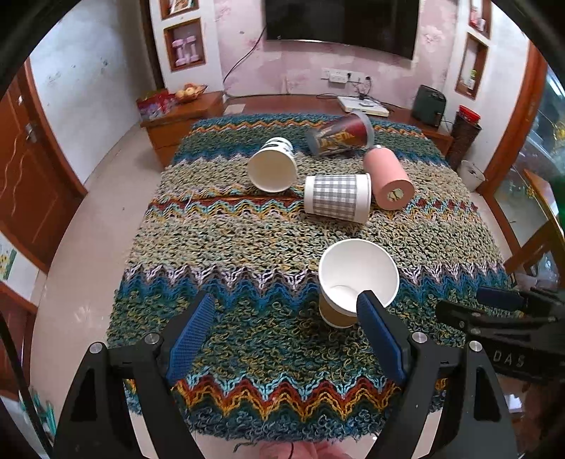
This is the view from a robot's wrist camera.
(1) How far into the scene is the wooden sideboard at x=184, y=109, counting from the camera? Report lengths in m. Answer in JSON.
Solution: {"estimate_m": 1.066}
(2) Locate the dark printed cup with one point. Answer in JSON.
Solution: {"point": [339, 138]}
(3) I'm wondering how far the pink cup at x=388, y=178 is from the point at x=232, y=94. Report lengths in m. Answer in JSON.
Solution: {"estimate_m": 1.610}
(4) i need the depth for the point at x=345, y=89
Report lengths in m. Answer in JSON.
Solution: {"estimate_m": 1.342}
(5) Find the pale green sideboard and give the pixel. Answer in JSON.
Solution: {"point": null}
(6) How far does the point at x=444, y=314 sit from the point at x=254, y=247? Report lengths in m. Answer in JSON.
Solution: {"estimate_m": 0.230}
